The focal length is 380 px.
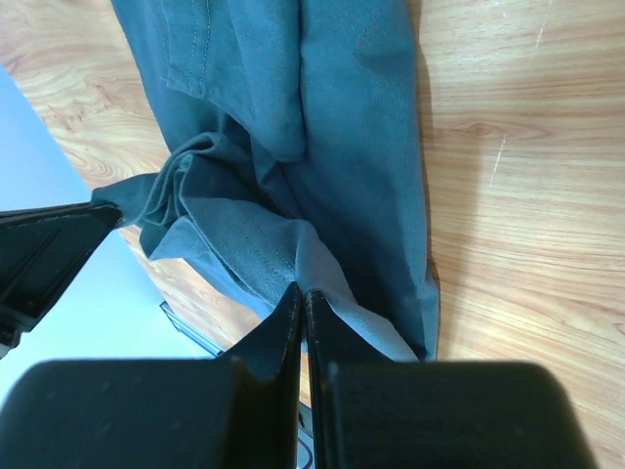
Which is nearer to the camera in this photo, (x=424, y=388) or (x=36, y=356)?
(x=424, y=388)

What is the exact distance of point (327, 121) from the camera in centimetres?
16.8

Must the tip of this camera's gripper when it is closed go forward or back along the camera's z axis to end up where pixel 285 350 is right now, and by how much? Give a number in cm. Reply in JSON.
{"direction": "back", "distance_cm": 7.2}

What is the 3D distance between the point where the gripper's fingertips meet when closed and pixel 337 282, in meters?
0.013

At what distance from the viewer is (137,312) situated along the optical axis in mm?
792

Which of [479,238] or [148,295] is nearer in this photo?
[479,238]

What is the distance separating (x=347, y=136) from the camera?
0.166 meters

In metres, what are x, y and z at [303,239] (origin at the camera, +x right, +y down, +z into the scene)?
(-0.002, 0.003, 0.157)

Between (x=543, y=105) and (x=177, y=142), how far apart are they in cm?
21.4

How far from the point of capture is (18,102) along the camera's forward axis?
55.3 cm

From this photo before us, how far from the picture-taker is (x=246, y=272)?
15.8 centimetres

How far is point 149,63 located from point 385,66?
0.510 ft

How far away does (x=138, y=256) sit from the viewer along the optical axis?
2.274ft

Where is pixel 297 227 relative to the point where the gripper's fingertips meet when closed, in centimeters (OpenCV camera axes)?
(-0.4, -2.3, 1.7)

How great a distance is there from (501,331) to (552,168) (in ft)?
0.334

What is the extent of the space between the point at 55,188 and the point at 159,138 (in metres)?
0.407

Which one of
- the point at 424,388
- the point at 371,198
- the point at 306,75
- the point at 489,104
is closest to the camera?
the point at 424,388

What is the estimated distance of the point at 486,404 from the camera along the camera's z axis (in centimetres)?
3.1

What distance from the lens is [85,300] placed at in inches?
27.74

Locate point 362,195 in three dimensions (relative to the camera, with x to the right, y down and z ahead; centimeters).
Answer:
(2.6, -1.8, 18.2)

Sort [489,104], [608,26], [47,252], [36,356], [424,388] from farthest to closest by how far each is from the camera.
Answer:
[36,356], [47,252], [489,104], [608,26], [424,388]

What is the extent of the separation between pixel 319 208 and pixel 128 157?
29.0 cm

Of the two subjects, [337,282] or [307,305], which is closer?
[307,305]

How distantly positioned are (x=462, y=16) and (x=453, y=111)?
1.31 inches

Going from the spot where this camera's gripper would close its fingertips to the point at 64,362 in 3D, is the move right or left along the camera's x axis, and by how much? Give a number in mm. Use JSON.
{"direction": "left", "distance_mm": 21}

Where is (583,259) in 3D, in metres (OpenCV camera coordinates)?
(0.107, 0.010, 0.146)

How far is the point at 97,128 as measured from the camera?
16.35 inches
